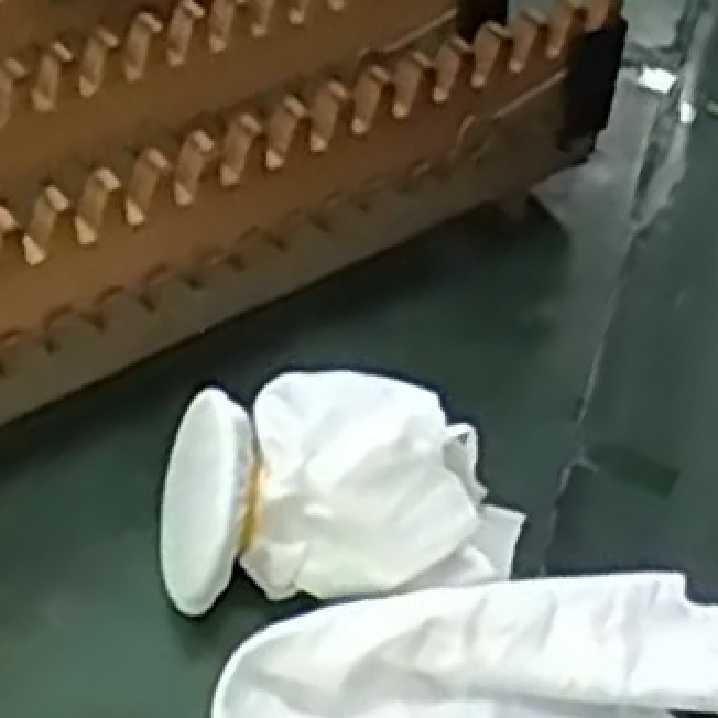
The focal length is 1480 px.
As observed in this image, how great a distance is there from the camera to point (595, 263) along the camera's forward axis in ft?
1.593

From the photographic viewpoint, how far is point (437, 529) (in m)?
0.373

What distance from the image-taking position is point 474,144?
0.443 m

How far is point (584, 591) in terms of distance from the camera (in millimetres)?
384

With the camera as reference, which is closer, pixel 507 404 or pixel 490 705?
pixel 490 705

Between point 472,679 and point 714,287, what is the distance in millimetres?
197

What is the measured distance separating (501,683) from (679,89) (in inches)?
10.53

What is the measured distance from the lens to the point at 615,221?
0.498 m

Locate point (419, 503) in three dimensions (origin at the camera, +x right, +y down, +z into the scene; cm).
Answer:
(1.5, 3.6, 37.1)

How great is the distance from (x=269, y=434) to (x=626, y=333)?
0.490 feet

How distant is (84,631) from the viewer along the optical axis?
375 mm

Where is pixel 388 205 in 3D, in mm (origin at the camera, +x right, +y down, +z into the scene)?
(9, -45, 435)

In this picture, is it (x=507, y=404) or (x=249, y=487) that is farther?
(x=507, y=404)

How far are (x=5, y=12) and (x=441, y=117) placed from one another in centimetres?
13.8

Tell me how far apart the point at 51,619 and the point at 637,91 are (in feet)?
0.947

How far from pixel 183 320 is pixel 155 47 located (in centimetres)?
8.0

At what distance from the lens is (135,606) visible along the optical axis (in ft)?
1.240

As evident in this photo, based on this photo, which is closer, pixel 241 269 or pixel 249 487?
pixel 249 487

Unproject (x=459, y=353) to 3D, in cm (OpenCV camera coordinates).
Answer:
(3.0, -0.2, 44.9)

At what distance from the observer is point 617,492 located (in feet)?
1.400

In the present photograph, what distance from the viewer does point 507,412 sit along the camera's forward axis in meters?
0.438
